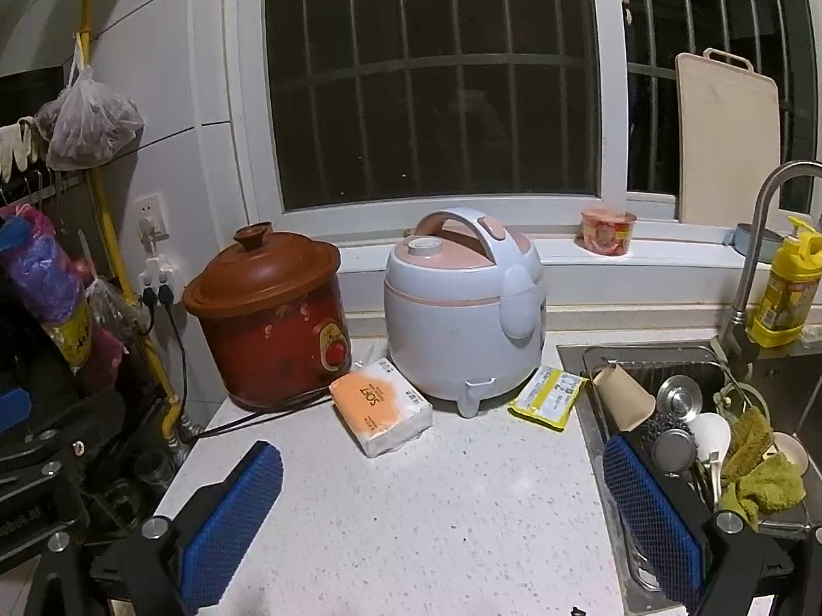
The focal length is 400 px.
### Tell me the distance from the camera to the white rice cooker.
A: 41.3 cm
B: 77.5 cm
A

### How far away from the viewer does the yellow snack wrapper located at x=545, y=400 sit?
A: 49.1 cm
B: 23.6 cm
C: 70.8 cm
D: 34.0 cm
A

### Determine whether the white rice cooker is narrower than 30 cm.
A: Yes
B: No
A

